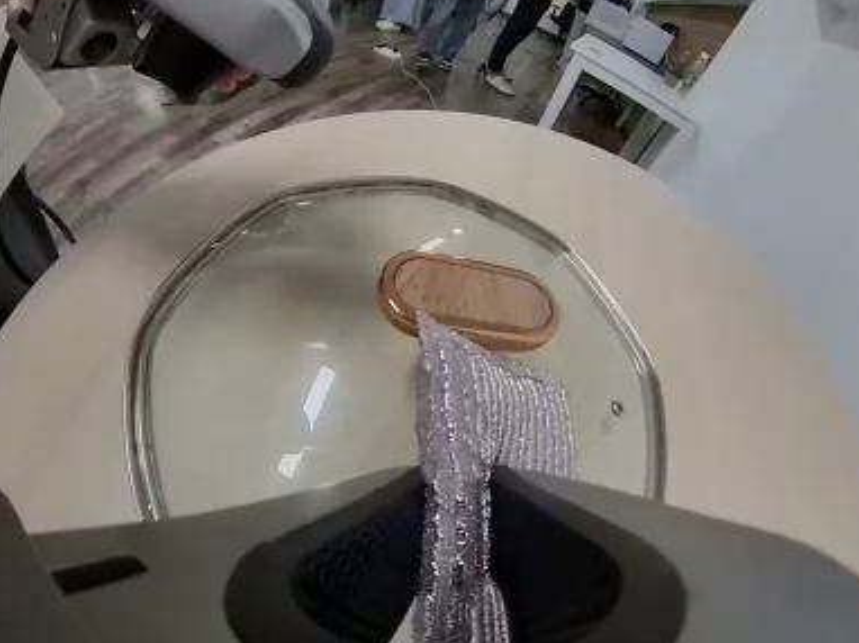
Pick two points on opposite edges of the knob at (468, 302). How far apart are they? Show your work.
True span: about 7.7 cm
Endpoints: (377, 286), (559, 318)
Apparent span = sqrt((559 - 377)^2 + (318 - 286)^2) = 185 px
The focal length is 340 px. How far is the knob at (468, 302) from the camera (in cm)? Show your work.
Depth = focal length * true span / apparent span = 340 * 7.7 / 185 = 14.2 cm
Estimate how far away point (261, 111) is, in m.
1.546
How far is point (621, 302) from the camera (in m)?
0.284
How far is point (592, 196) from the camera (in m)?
0.382
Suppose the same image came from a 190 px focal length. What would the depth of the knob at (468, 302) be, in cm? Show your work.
Depth = focal length * true span / apparent span = 190 * 7.7 / 185 = 7.9 cm
